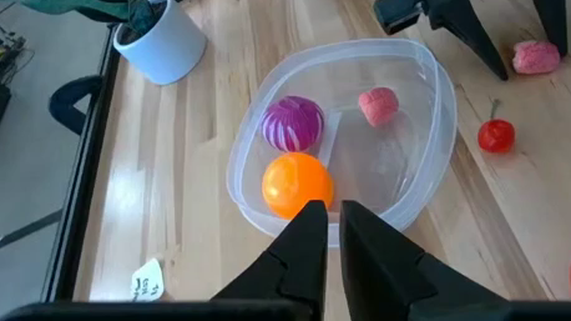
**Question:** Which way should the gripper move sideways to get away from the red tomato @ (x=496, y=130), left or right?
**Answer:** left

**Question:** Pretend the robot grabs the container @ (x=387, y=160) and brings it to the red tomato @ (x=496, y=130). Does the gripper carry it left or right in the frame?
**Answer:** right

**Question:** Would a person carrying the container @ (x=387, y=160) over to the orange ball have to move it toward the right or the left side of the photo?
**Answer:** left

**Question:** For reaching the red tomato @ (x=496, y=130), does the orange ball go up or down in the picture?
**Answer:** up

